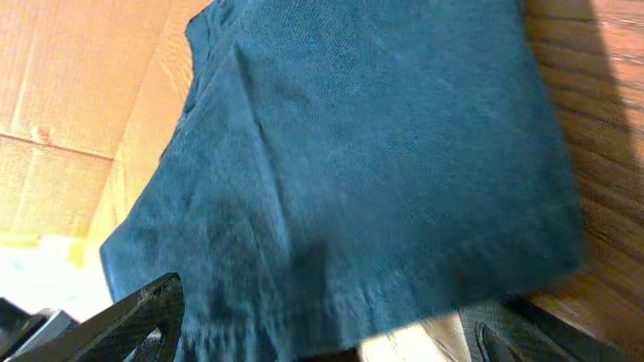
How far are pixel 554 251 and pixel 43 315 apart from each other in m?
0.358

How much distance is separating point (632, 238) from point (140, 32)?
71.1 cm

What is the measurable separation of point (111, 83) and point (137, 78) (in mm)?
46

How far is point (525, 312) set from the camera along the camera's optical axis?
0.073 metres

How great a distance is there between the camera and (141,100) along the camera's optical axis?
601 millimetres

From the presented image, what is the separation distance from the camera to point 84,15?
21.48 inches

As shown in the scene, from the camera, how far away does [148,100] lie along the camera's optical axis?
544 millimetres

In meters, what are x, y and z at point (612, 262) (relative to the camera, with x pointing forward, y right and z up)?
(0.075, 0.068, -0.019)

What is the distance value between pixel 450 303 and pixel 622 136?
5.9 cm

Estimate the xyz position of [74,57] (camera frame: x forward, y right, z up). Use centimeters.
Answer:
(56.9, -43.0, 21.5)

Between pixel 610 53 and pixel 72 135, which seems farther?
pixel 72 135

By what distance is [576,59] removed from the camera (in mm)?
90

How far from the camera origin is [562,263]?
77mm

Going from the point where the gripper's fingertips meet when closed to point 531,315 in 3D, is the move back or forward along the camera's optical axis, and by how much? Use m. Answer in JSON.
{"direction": "back", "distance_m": 0.023}

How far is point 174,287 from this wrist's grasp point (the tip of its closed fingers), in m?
0.040

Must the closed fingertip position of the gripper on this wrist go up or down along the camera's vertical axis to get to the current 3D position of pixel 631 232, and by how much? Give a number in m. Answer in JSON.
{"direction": "up", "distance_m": 0.023}

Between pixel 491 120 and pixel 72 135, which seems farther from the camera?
pixel 72 135

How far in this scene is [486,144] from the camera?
0.306ft

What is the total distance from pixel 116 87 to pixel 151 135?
0.754 ft

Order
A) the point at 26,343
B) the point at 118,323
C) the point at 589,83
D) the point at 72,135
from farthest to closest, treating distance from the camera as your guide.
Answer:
the point at 72,135
the point at 26,343
the point at 589,83
the point at 118,323

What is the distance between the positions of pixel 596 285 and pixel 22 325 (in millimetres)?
374

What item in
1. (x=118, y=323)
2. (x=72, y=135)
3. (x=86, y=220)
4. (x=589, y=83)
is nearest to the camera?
(x=118, y=323)

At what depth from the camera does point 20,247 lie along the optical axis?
68.4cm

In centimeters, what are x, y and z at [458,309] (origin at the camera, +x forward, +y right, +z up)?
(8.7, 3.7, -3.5)

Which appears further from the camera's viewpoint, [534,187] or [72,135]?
[72,135]

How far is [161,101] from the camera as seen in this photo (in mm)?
473

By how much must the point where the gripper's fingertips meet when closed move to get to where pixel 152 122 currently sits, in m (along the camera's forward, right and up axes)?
(0.393, -0.250, 0.121)
